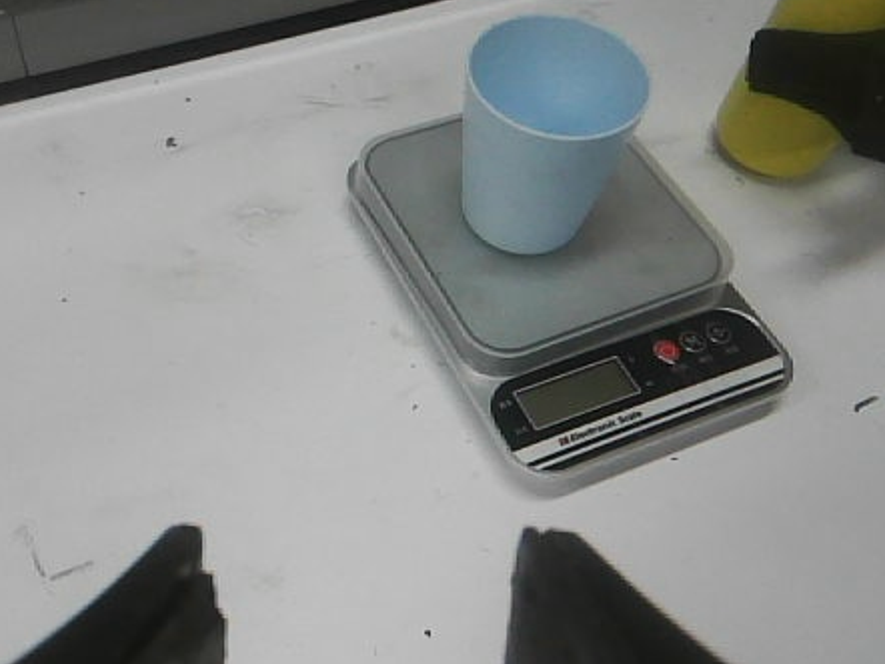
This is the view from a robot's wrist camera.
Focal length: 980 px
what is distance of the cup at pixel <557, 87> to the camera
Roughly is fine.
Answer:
17 inches
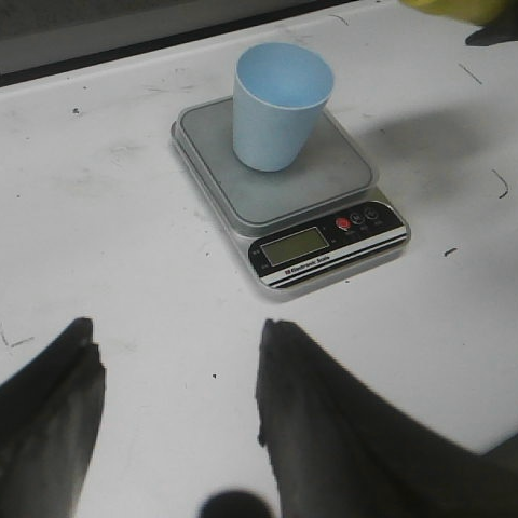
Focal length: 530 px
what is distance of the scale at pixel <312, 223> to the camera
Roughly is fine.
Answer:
17 inches
